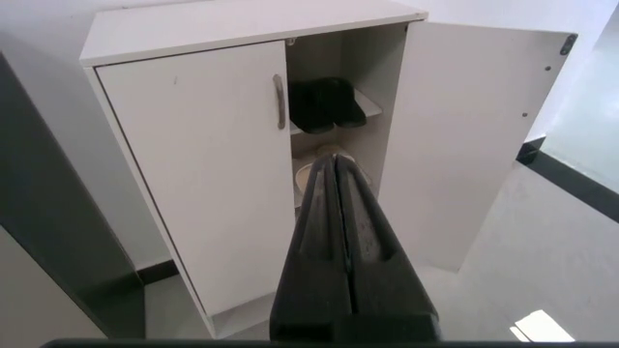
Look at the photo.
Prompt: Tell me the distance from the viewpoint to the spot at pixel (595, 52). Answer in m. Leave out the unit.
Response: 1.204

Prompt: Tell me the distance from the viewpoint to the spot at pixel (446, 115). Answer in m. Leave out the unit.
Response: 0.566

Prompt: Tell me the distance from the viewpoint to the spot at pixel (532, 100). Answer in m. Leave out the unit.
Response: 0.501

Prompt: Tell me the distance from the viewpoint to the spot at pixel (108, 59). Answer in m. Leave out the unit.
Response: 0.350

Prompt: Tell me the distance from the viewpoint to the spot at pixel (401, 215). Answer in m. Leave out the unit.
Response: 0.754

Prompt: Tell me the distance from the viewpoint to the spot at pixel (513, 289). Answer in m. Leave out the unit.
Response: 0.953

